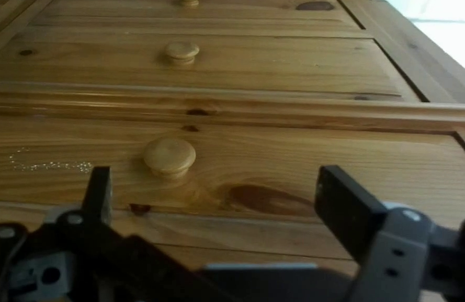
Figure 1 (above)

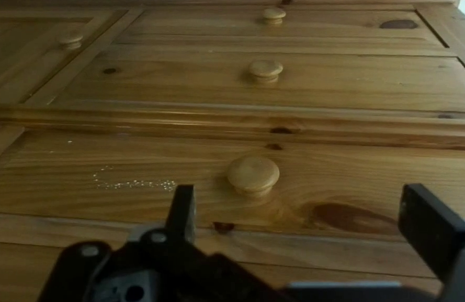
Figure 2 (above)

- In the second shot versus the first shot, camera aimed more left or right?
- left
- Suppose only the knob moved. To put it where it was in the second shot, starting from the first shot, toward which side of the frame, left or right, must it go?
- right
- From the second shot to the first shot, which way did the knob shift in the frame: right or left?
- left
